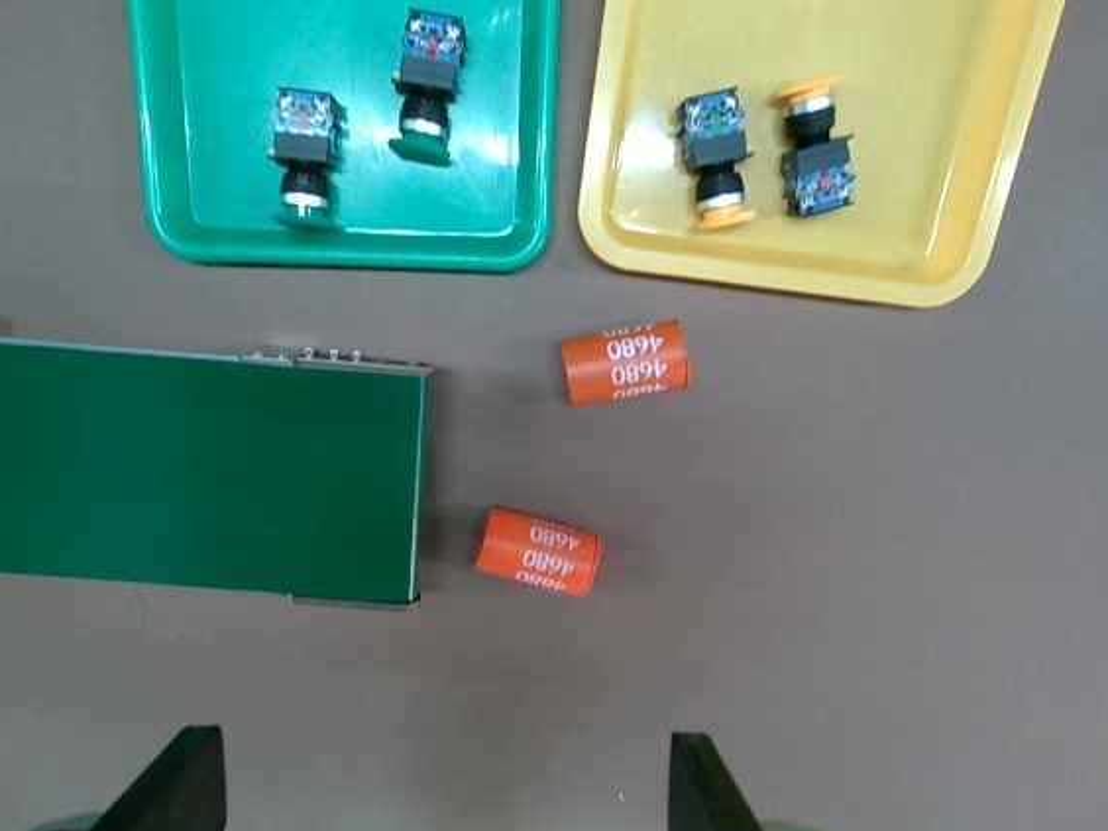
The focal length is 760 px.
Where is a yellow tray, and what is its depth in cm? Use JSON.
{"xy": [938, 89], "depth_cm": 47.6}
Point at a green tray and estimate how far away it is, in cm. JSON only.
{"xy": [213, 59], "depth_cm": 47.1}
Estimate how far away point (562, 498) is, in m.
0.553
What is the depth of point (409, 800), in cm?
62.5
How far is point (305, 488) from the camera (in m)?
0.475
